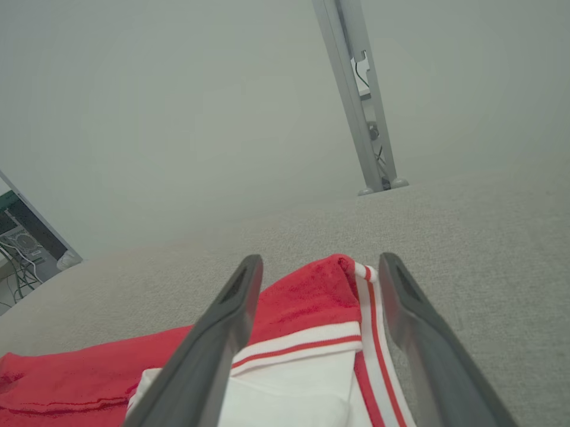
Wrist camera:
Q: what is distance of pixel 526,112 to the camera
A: 50.1 centimetres
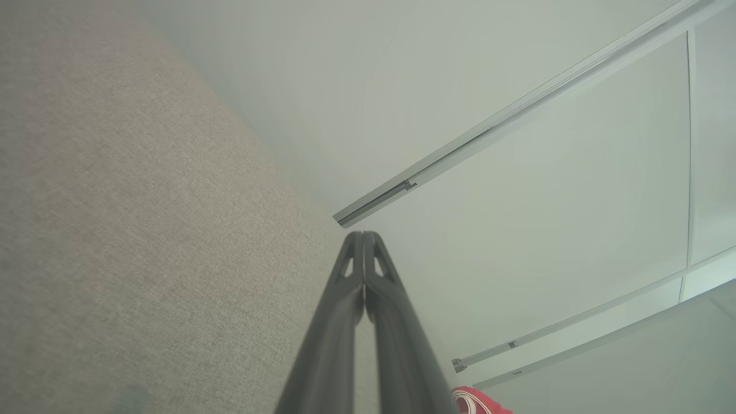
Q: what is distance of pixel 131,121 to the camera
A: 21.4 centimetres
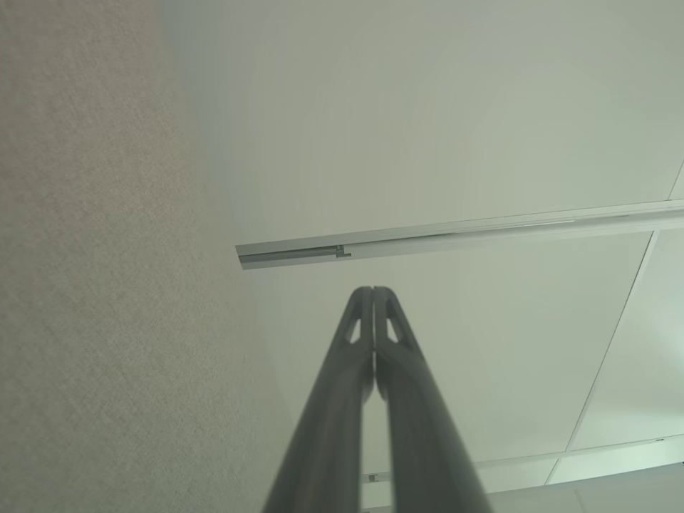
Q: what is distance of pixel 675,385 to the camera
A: 94.7 centimetres
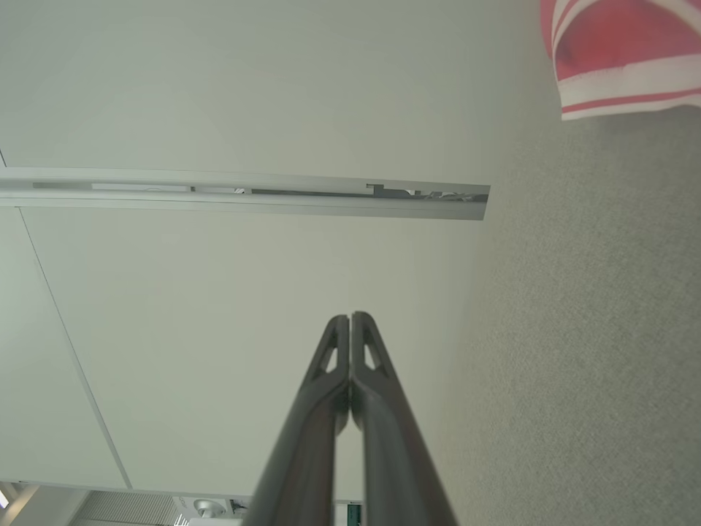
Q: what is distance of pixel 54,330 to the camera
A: 89.6 centimetres
